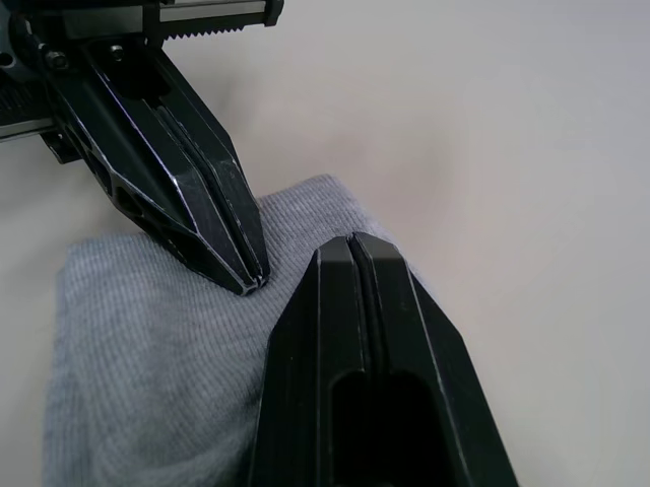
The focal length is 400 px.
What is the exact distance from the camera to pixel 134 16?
114mm

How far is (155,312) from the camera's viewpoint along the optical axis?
0.087 m

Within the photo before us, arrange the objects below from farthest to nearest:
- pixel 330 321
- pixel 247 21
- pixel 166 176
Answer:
pixel 247 21 → pixel 166 176 → pixel 330 321

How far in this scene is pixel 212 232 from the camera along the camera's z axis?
97mm

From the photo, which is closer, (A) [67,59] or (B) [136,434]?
(B) [136,434]

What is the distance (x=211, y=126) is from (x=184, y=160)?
19 millimetres

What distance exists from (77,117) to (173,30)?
0.159 feet

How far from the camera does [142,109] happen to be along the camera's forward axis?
10.5 centimetres

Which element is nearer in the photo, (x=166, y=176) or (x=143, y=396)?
(x=143, y=396)

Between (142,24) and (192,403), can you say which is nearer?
(192,403)

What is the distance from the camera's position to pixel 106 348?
7.6 centimetres

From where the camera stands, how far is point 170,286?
97 mm

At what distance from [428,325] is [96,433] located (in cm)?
5.7

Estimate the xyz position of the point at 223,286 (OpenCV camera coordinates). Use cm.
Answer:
(-2.6, 1.2, 10.0)

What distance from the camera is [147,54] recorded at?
4.71 inches

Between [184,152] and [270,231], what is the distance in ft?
0.102

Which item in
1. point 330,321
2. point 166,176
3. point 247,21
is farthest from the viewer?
point 247,21

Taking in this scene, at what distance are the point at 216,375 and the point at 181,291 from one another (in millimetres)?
30

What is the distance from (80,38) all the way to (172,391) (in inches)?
3.94

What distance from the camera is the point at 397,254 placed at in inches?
3.09

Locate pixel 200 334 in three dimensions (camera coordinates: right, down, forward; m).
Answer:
(-0.027, 0.020, 0.086)

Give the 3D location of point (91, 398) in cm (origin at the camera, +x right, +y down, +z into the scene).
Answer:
(-4.1, 2.8, 6.8)

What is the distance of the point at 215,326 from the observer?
8.9cm
